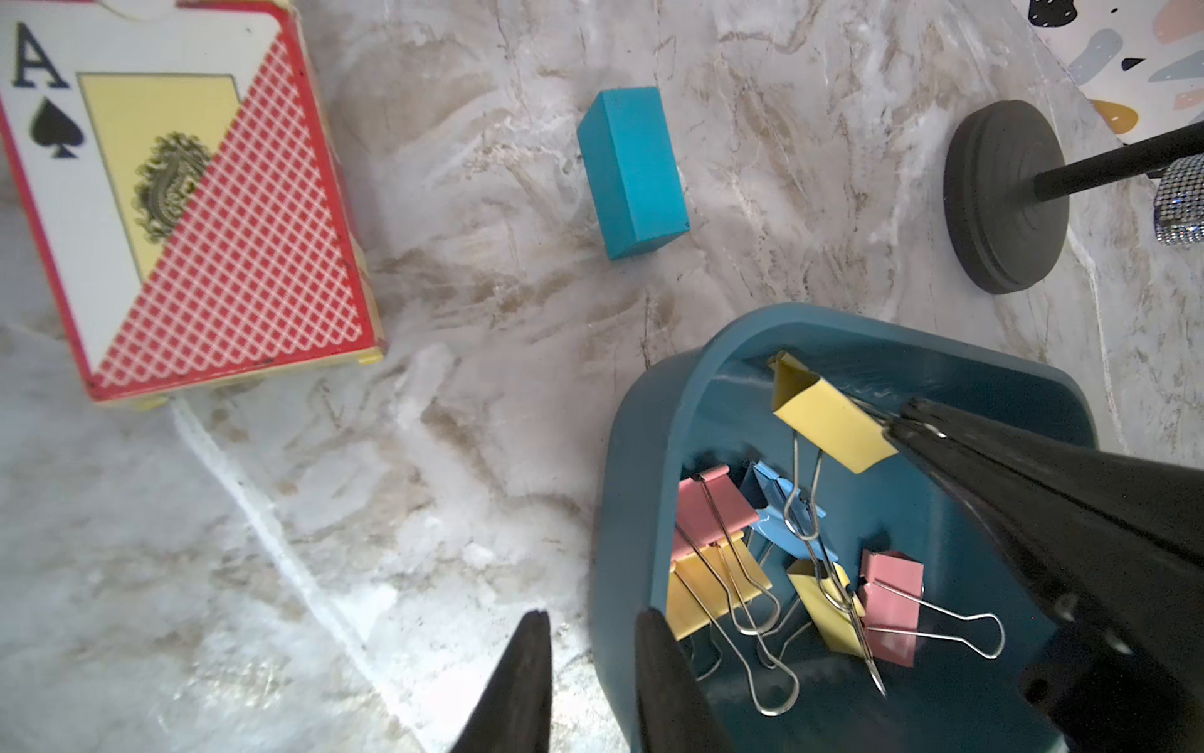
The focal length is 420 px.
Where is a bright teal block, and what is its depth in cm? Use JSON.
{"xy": [624, 129], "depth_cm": 15.0}
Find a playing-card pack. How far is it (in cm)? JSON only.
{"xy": [173, 163], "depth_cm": 10.7}
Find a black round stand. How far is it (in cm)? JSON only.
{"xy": [1009, 176], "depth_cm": 25.8}
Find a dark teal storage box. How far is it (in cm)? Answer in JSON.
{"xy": [691, 401], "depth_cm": 11.3}
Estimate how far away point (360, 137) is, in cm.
14.0
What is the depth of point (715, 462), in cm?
19.3
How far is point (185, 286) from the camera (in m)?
0.108
